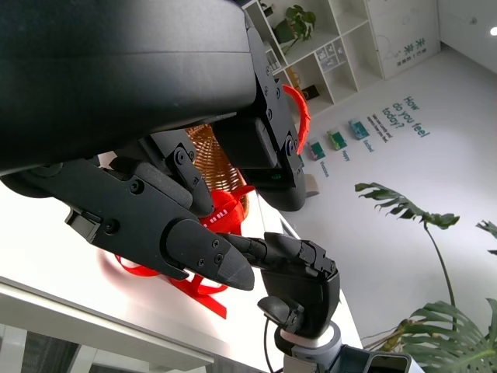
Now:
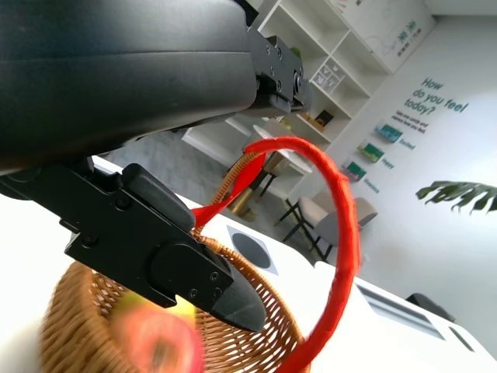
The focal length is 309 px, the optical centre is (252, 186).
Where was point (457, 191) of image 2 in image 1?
[385, 195]
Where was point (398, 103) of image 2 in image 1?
[378, 108]
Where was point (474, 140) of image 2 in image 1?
[419, 164]
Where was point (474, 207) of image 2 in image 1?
[391, 211]
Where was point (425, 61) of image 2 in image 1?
[416, 80]
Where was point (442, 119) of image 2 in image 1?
[404, 136]
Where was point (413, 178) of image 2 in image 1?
[360, 173]
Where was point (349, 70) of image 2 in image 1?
[351, 58]
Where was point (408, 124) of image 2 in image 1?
[377, 129]
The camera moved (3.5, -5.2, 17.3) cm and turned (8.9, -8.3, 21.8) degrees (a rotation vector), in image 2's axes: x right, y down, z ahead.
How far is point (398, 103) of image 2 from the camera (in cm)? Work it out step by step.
In image 1: (378, 108)
Lens distortion: small
Corrected for the turn = (378, 108) rotated by (-8.9, 8.3, -21.8) degrees = (395, 103)
Disparity in x = 395 - 398 = -3 px, too small to triangulate
Estimated depth ≈ 340.9 cm
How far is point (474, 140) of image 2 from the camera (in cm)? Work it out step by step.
In image 1: (419, 164)
Lens distortion: small
Corrected for the turn = (419, 164) rotated by (-8.9, 8.3, -21.8) degrees = (465, 137)
Disparity in x = 465 - 474 = -9 px, too small to triangulate
Estimated depth ≈ 260.6 cm
